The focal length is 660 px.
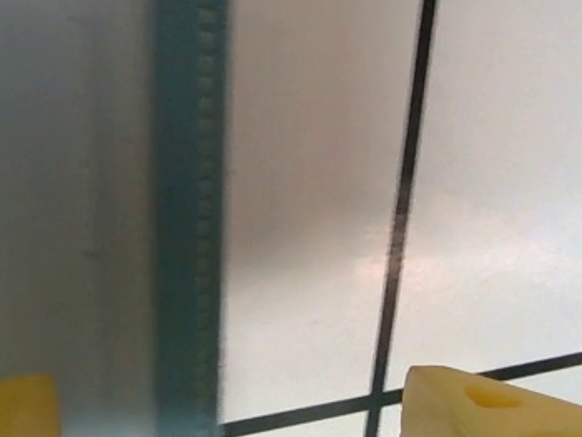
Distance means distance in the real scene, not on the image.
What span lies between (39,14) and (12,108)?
0.049ft

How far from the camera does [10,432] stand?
75 mm

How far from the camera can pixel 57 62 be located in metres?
0.096

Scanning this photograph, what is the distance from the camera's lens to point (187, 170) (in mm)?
112

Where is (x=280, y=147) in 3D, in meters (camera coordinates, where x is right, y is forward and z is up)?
(-0.002, 0.122, 0.013)

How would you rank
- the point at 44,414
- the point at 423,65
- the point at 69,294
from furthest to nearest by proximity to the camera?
1. the point at 423,65
2. the point at 69,294
3. the point at 44,414

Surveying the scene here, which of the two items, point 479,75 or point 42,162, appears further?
point 479,75

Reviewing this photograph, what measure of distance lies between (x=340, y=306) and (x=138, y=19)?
0.238ft

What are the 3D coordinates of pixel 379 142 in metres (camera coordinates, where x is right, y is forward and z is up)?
(0.017, 0.132, 0.015)

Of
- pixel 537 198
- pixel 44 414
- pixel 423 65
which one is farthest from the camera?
pixel 537 198

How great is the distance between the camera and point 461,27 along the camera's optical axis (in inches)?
5.18

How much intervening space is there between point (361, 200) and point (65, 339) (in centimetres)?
6.3

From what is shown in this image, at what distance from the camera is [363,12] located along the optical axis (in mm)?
120

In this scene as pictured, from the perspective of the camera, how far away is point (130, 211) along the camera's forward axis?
0.109 meters

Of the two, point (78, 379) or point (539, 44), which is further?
point (539, 44)

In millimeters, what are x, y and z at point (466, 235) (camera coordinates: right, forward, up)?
(38, 150, -3)

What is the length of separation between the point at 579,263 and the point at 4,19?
14.4cm

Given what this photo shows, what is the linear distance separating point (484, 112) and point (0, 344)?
104 mm

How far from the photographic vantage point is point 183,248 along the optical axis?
11.7 cm

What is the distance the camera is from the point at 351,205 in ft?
0.438

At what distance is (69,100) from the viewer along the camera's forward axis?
9.9 centimetres

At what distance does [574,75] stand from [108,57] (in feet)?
0.341

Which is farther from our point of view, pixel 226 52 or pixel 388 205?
pixel 388 205
